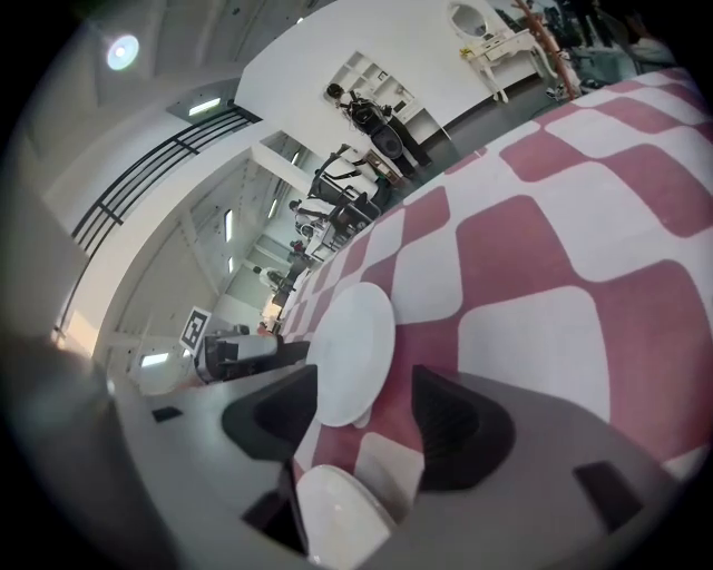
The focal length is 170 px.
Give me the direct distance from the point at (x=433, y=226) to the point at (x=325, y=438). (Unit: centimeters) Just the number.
24.3

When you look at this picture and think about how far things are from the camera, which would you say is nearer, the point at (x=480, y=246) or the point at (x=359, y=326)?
point at (x=480, y=246)

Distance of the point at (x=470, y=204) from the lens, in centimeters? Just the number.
13.4

